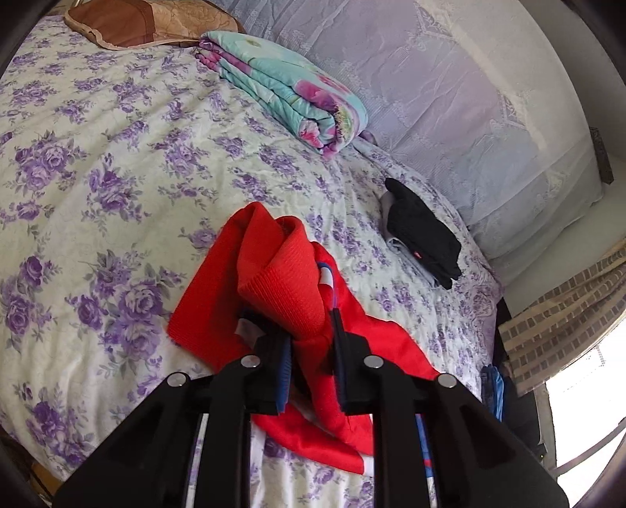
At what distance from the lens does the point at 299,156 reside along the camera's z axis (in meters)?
0.380

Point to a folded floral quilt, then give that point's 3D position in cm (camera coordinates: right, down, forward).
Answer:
(290,90), at (-4.2, -34.1, 40.5)

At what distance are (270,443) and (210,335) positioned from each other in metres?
0.096

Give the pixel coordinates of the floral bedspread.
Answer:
(98, 176)

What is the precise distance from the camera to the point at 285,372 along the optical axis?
76 millimetres

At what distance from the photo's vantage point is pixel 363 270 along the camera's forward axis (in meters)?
0.356

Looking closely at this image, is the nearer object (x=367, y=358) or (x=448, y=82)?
(x=367, y=358)

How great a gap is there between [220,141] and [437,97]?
78.2cm

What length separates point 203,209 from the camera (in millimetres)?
190

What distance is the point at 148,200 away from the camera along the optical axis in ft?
0.487

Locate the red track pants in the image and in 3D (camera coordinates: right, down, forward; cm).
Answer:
(282, 285), at (-1.0, 1.0, 8.5)

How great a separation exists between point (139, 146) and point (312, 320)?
0.696 feet

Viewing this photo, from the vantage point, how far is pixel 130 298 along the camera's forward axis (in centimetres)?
11.2

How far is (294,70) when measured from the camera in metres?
0.416

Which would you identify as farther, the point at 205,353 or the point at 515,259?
the point at 515,259

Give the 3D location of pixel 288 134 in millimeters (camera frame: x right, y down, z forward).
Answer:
(-43, -235, 419)

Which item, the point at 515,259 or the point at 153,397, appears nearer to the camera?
the point at 153,397

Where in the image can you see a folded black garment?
(423,238)

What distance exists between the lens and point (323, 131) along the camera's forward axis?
435mm

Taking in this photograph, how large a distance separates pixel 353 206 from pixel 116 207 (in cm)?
40.7

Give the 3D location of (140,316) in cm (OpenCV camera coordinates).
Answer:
(-9.9, 3.5, 11.2)
